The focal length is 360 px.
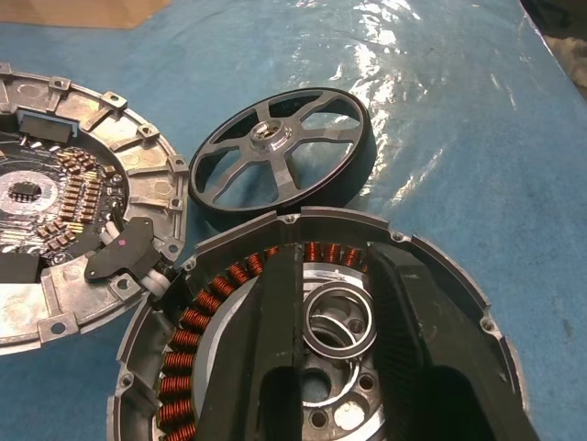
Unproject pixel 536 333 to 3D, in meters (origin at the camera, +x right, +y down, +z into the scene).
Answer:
(0.084, 0.039, 0.126)

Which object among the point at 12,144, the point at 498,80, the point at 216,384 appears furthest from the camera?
the point at 498,80

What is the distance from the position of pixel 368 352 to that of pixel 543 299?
0.280 ft

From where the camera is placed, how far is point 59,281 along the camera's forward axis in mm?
104

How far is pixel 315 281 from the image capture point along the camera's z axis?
4.41 inches

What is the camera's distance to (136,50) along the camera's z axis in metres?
0.31

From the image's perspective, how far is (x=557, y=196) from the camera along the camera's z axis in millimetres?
169

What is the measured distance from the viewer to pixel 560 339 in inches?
4.88

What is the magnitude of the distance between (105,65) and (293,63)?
0.16 m

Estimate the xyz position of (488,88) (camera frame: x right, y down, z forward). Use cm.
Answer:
(12.5, -8.8, 23.5)

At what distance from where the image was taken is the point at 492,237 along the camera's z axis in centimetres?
15.5

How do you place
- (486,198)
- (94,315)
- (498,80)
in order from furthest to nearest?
(498,80) → (486,198) → (94,315)

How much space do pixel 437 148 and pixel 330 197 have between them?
3.52 inches

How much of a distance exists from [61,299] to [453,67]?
0.27 meters

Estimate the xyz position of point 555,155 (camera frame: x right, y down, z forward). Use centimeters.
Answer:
(13.5, -3.5, 18.8)

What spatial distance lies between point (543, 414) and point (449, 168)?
0.380 ft

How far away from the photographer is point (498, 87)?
235 millimetres

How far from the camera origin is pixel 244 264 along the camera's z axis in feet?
0.40

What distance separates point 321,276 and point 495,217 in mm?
98

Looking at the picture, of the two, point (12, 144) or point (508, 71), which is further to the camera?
point (508, 71)

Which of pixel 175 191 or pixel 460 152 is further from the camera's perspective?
pixel 460 152

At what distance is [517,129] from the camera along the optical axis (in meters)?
0.20
